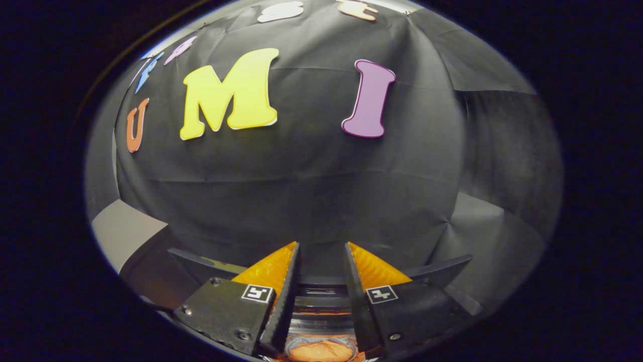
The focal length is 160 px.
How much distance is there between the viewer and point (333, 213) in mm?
437

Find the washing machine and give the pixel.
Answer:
[321, 301]

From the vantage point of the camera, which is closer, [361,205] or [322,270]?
[361,205]

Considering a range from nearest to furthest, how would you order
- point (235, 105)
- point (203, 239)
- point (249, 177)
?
point (235, 105)
point (249, 177)
point (203, 239)

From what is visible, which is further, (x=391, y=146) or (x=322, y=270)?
(x=322, y=270)

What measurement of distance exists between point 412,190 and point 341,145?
0.828ft

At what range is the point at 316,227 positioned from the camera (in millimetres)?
451

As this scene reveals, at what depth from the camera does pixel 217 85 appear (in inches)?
10.29

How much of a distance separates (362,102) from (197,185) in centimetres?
53.2

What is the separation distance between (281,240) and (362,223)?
0.256 meters

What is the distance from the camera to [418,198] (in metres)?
0.428

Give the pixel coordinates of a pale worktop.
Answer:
(125,231)

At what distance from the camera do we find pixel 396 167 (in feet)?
1.298

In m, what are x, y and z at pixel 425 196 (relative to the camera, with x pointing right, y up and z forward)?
(0.305, -0.048, 0.426)

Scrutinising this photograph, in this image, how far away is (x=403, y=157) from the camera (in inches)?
15.24

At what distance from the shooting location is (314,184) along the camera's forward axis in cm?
40.2

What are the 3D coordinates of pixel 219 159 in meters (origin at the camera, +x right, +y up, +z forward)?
(-0.280, 0.071, 0.355)

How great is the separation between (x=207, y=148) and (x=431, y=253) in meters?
0.841

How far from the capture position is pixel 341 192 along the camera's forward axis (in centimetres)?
41.6
